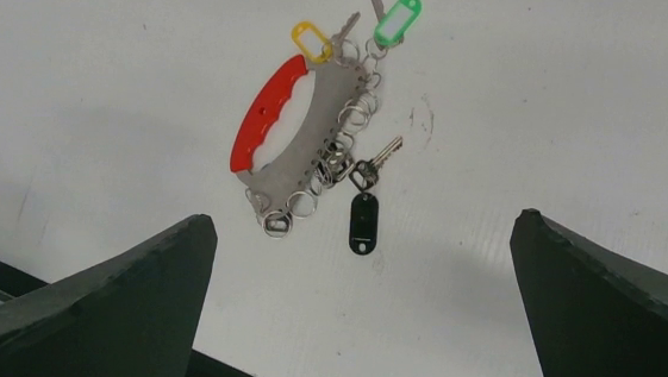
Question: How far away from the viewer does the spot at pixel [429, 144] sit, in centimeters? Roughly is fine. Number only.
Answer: 39

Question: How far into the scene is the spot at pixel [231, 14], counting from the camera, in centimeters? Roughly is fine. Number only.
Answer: 48

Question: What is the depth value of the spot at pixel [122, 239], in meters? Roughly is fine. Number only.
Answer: 0.50

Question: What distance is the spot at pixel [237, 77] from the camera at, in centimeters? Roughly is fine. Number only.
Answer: 47

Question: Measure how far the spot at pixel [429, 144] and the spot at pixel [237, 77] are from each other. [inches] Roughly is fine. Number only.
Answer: 8

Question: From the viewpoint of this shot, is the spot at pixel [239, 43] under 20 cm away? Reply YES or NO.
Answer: NO

